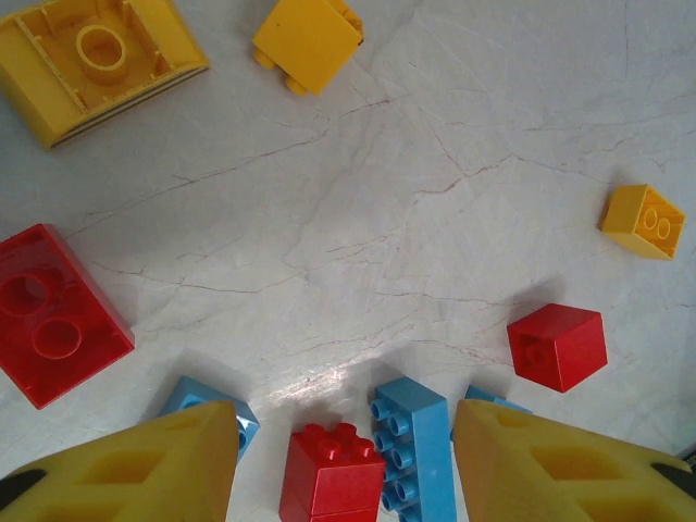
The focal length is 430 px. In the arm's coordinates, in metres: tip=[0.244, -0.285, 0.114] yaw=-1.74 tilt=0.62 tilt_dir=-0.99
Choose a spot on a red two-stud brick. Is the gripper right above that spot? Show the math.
Red two-stud brick: at (332, 473)
Spot straight below the gripper: (237, 338)
Offset right in the image ~ 0.029 m
Offset up in the image ~ -0.050 m
Image right, in the arm's axes = (cos(yaw), sin(yaw)) = (cos(-1.74), sin(-1.74)) = (-0.168, -0.986)
Image up, in the arm's axes = (-sin(yaw), cos(yaw)) = (0.986, -0.168)
Move = offset right * image right + offset up * image up = 0.029 * (-0.168, -0.986) + (-0.050) * (0.986, -0.168) = (-0.054, -0.020) m
Goal = tip + move = (0.244, -0.285) + (-0.054, -0.020) = (0.190, -0.305) m
Length of the move = sqrt((-0.054)**2 + (-0.020)**2) = 0.058 m
Lined up (within 0.02 m)? 0.058 >= 0.02, so no
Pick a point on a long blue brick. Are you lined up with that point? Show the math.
Long blue brick: at (412, 446)
Spot straight below the gripper: (237, 338)
Offset right in the image ~ 0.067 m
Offset up in the image ~ -0.048 m
Image right, in the arm's axes = (cos(yaw), sin(yaw)) = (cos(-1.74), sin(-1.74)) = (-0.168, -0.986)
Image up, in the arm's axes = (-sin(yaw), cos(yaw)) = (0.986, -0.168)
Move = offset right * image right + offset up * image up = 0.067 * (-0.168, -0.986) + (-0.048) * (0.986, -0.168) = (-0.059, -0.058) m
Goal = tip + move = (0.244, -0.285) + (-0.059, -0.058) = (0.185, -0.343) m
Length of the move = sqrt((-0.059)**2 + (-0.058)**2) = 0.083 m
Lined up (within 0.02 m)? 0.083 >= 0.02, so no
